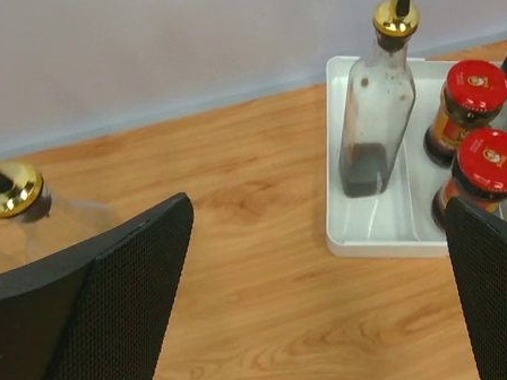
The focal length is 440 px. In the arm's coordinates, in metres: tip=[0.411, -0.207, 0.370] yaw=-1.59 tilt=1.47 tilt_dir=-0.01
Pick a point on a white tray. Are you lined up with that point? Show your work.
White tray: at (389, 224)
Going straight down, the gripper lands at: (319, 372)
Offset right in the image ≈ 0.082 m
Offset up in the image ≈ 0.158 m
Image right, in the arm's axes = (cos(yaw), sin(yaw)) = (cos(-1.59), sin(-1.59)) = (-0.019, -1.000)
Image up, in the arm's axes = (-sin(yaw), cos(yaw)) = (1.000, -0.019)
Move = offset right × image right + offset up × image up = 0.082 × (-0.019, -1.000) + 0.158 × (1.000, -0.019) = (0.156, -0.085) m
Target = tip + move = (0.411, -0.207) + (0.156, -0.085) = (0.567, -0.292) m
Length of the move = √(0.156² + (-0.085)²) = 0.178 m
Lined up (within 0.02 m)? 0.178 ≥ 0.02, so no
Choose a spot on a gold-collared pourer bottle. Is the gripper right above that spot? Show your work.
Gold-collared pourer bottle: at (379, 94)
Going straight down, the gripper lands at: (319, 372)
Offset right in the image ≈ 0.050 m
Offset up in the image ≈ 0.189 m
Image right, in the arm's axes = (cos(yaw), sin(yaw)) = (cos(-1.59), sin(-1.59)) = (-0.019, -1.000)
Image up, in the arm's axes = (-sin(yaw), cos(yaw)) = (1.000, -0.019)
Move = offset right × image right + offset up × image up = 0.050 × (-0.019, -1.000) + 0.189 × (1.000, -0.019) = (0.188, -0.054) m
Target = tip + move = (0.411, -0.207) + (0.188, -0.054) = (0.599, -0.261) m
Length of the move = √(0.188² + (-0.054)²) = 0.196 m
Lined up (within 0.02 m)? 0.196 ≥ 0.02, so no
